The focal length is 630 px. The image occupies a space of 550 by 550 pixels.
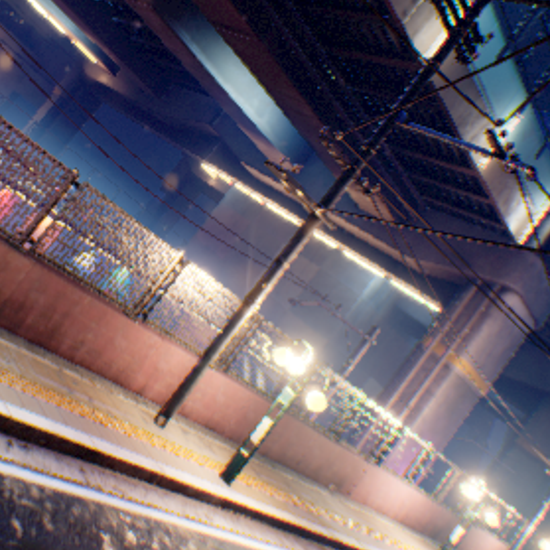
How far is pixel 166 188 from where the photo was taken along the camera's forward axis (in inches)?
2074

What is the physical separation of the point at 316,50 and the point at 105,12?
17.2 m

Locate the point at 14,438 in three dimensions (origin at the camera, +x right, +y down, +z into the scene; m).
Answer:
(-2.70, 1.65, 6.59)

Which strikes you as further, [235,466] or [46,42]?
[46,42]

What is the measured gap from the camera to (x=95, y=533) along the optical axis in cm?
647

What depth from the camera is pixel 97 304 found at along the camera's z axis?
9.15 metres

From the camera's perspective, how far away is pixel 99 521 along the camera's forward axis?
6725mm

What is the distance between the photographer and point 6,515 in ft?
17.9

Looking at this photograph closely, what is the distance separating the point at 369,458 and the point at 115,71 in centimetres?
2907

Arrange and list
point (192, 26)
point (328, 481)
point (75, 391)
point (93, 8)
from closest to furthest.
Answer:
1. point (75, 391)
2. point (328, 481)
3. point (192, 26)
4. point (93, 8)

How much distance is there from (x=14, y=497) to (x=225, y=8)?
1322 centimetres

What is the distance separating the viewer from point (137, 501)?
25.8 ft

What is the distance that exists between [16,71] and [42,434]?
164 feet

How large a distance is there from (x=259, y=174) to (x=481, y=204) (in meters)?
10.5

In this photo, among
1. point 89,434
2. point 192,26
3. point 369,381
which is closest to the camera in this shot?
point 89,434

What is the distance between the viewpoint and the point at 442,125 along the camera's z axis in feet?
62.7

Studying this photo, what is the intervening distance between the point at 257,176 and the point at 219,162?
3025mm

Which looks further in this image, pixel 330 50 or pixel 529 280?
pixel 529 280

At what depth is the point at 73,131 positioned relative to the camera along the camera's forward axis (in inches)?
1700

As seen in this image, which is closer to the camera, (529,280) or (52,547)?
(52,547)

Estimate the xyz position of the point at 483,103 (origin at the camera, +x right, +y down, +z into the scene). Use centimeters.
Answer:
(556, -484, 1824)

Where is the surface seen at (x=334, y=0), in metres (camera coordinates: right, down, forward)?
(1.50, -6.86, 15.36)

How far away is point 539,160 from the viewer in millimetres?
21957
